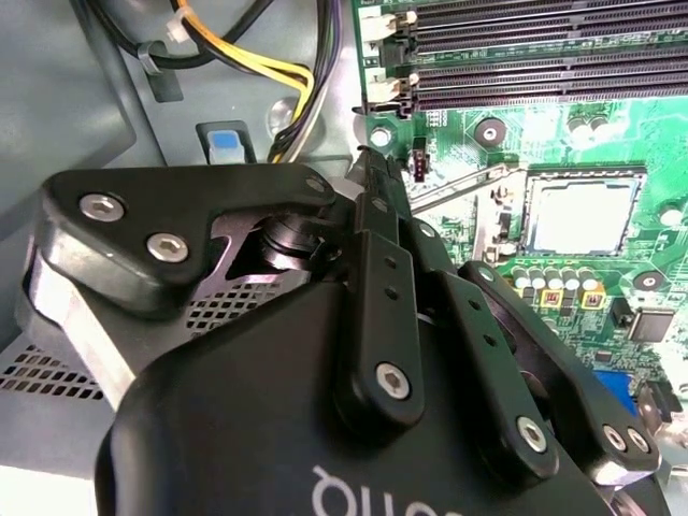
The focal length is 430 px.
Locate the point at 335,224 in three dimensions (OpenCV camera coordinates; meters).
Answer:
(-0.002, -0.009, 0.121)

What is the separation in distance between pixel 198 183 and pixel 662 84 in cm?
15.4

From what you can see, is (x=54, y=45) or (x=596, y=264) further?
(x=596, y=264)

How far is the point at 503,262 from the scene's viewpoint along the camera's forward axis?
202 millimetres

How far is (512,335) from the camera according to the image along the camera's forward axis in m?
0.115

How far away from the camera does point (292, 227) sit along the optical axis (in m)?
0.117

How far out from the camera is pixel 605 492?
8.6 cm

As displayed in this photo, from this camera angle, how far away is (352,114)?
0.606ft

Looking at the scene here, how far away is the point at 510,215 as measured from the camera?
0.187 m

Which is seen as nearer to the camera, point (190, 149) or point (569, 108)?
point (569, 108)

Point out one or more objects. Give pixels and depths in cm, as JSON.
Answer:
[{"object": "cpu", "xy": [581, 215], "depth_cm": 17.5}]

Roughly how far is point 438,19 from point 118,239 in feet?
0.416

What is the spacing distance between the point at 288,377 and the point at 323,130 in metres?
0.145

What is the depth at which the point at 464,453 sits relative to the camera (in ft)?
0.233

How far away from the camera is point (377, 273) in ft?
0.301

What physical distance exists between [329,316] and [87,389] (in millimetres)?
73

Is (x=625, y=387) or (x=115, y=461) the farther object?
(x=625, y=387)

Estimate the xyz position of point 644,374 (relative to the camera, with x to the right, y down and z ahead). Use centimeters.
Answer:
(16.7, 6.5, 23.3)
